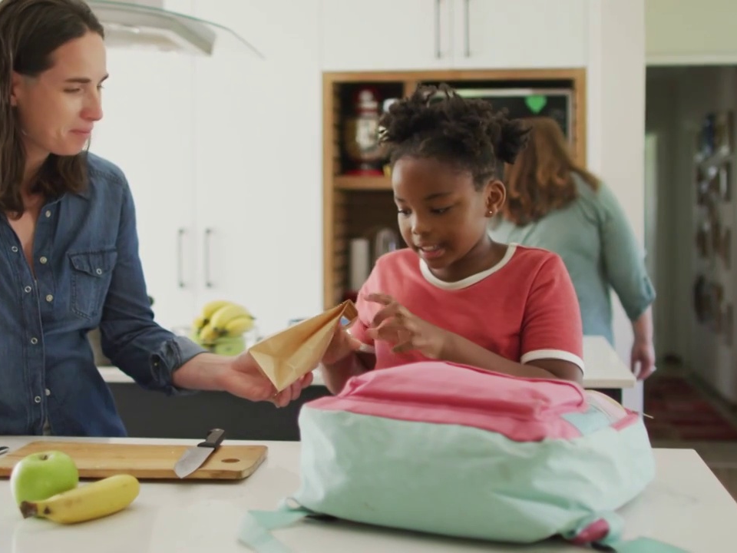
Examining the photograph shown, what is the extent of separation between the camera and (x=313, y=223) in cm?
373

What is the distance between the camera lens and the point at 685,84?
24.8 ft

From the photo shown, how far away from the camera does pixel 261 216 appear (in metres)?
3.76

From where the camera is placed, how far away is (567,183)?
281cm

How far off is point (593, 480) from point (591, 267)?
1.88 meters

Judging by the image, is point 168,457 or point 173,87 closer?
point 168,457

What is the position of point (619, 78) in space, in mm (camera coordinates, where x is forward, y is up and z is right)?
(3641, 720, 915)

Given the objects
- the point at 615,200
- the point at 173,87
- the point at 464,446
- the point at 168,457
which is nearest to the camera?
the point at 464,446

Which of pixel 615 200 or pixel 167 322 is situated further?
pixel 167 322

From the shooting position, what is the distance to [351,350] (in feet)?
4.88

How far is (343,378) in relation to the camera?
1593mm

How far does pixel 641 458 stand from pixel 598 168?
2562mm

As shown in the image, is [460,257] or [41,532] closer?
[41,532]

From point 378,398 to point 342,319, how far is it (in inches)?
16.8

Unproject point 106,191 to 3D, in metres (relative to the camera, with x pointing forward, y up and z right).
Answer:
(1.65, 0.14, -0.44)

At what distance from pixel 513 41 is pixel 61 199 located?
2.34 meters

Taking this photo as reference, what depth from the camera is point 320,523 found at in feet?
3.63

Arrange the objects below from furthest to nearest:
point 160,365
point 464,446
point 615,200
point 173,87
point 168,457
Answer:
point 173,87 > point 615,200 > point 160,365 > point 168,457 > point 464,446

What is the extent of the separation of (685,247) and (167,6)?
211 inches

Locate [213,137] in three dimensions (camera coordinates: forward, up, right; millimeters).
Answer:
(3756, 523, -584)

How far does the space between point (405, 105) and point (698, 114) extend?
242 inches

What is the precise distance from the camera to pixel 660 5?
4.89 metres

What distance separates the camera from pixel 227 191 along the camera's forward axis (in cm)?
377
